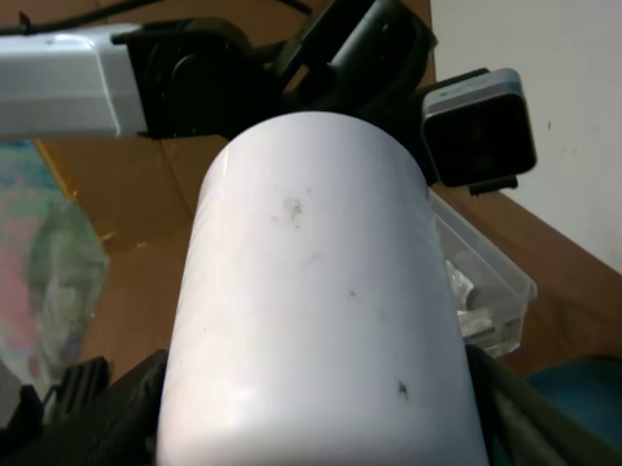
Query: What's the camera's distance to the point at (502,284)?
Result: 502 millimeters
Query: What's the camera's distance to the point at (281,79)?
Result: 236 millimeters
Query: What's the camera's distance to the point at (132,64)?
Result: 213 millimeters
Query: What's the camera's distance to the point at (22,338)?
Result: 1019 millimeters
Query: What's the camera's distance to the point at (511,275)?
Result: 485 millimeters
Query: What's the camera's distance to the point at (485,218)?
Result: 745 millimeters
